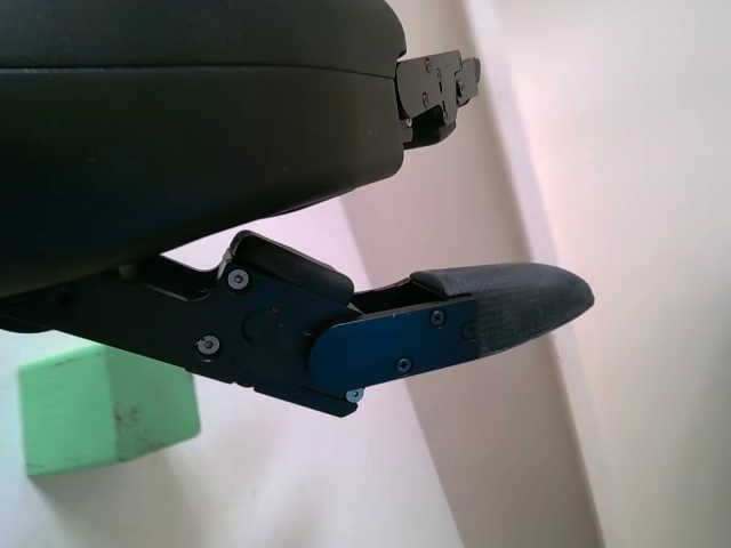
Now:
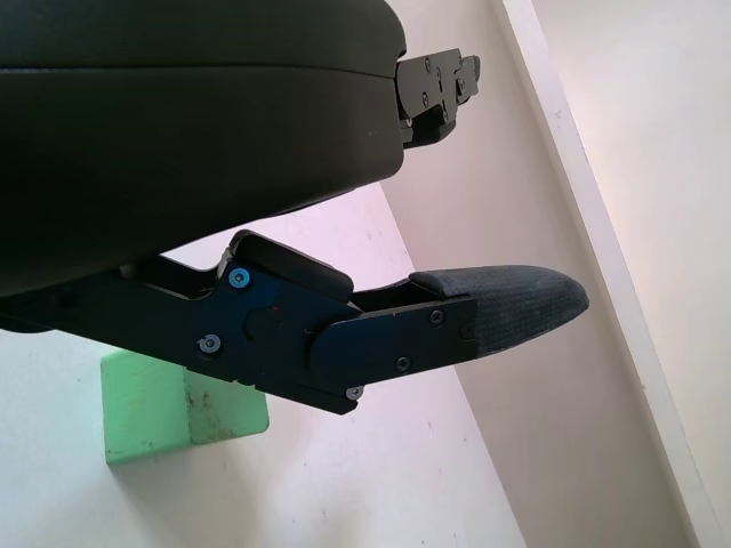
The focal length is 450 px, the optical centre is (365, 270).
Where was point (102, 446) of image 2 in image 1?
[22, 460]
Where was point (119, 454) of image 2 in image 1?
[41, 468]
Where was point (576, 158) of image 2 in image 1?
[517, 146]
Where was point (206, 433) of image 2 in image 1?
[134, 448]
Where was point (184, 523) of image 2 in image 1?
[114, 523]
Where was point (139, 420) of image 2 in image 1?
[63, 435]
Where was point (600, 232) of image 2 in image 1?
[533, 220]
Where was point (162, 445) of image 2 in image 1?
[88, 462]
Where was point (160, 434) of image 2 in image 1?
[86, 450]
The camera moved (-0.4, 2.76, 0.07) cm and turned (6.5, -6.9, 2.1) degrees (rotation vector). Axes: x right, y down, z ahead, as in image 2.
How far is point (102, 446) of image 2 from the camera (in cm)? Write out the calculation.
In image 1: (22, 460)
Lens distortion: small
With the camera's turn undone = (22, 460) rotated by (-6.5, 6.9, -2.1) degrees = (93, 517)
Shift in y = 517 - 446 = 71 px
Pixels from centre = 517 - 270 = 247 px
Depth = (focal length * move down - pixels from centre * move ahead) / shift = (450 * 2.76 - 247 * 0.07) / 71 = (1242 - 17.29) / 71 = 1224.71 / 71 = 17.2 cm
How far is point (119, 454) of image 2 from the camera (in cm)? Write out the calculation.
In image 1: (41, 468)
Lens distortion: small
With the camera's turn undone = (41, 468) rotated by (-6.5, 6.9, -2.1) degrees = (110, 525)
Shift in y = 525 - 454 = 71 px
Pixels from centre = 525 - 270 = 255 px
Depth = (focal length * move down - pixels from centre * move ahead) / shift = (450 * 2.76 - 255 * 0.07) / 71 = (1242 - 17.85) / 71 = 1224.15 / 71 = 17.2 cm
